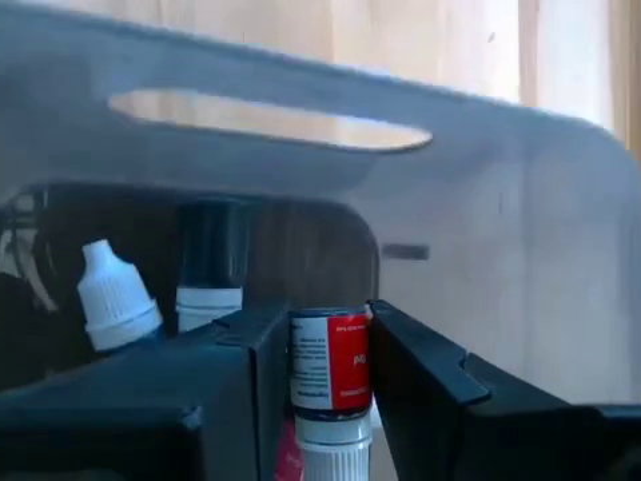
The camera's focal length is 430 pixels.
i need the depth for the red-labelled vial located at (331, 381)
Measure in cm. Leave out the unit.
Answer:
8.6
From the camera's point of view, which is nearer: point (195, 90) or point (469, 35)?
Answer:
point (195, 90)
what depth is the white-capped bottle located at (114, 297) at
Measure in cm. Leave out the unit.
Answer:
10.3
